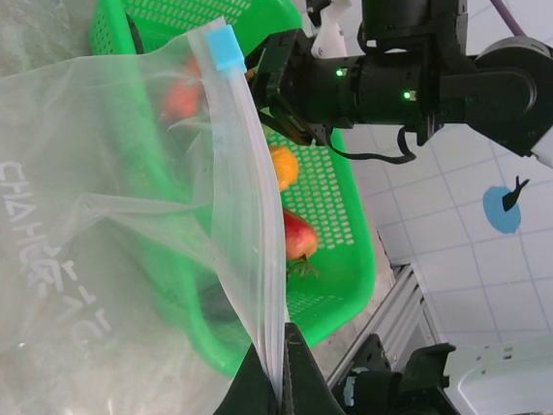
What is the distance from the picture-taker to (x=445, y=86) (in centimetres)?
25.4

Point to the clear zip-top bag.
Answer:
[109,221]

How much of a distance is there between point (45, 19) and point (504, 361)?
0.52 meters

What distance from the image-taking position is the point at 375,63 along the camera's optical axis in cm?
28.8

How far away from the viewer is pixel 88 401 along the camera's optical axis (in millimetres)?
271

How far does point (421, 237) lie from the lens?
28.10 inches

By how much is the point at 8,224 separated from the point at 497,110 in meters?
0.34

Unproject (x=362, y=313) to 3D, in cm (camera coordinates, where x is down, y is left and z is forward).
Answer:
(16.1, -13.1, 57.6)

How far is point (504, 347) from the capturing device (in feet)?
1.22

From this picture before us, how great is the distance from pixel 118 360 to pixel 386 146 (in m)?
0.56

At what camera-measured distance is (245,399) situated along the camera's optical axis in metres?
0.06

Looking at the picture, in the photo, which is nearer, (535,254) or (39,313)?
(39,313)

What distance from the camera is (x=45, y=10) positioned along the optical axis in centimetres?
32.3

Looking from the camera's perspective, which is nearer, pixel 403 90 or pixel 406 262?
pixel 403 90

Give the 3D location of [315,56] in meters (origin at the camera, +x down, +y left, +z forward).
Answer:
(-0.134, -0.034, 0.340)

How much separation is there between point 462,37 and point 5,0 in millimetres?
352

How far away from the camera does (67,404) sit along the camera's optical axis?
260mm

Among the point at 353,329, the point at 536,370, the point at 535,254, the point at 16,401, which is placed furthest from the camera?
the point at 535,254
